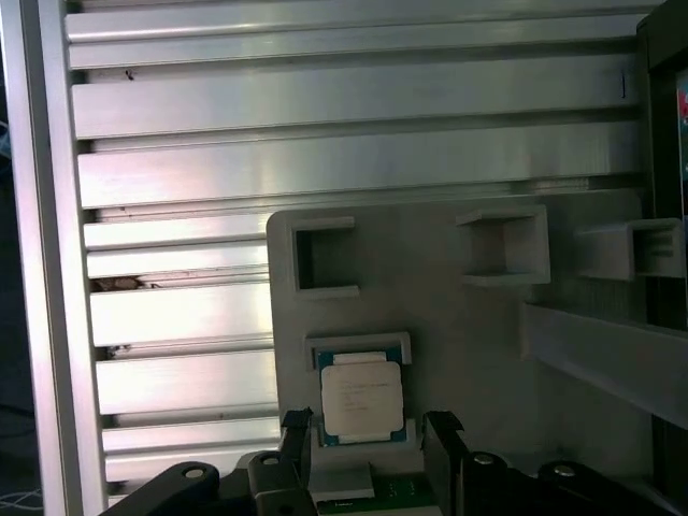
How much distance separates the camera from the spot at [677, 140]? 23 cm
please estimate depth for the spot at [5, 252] 105 cm
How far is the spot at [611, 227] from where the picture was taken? 22 cm
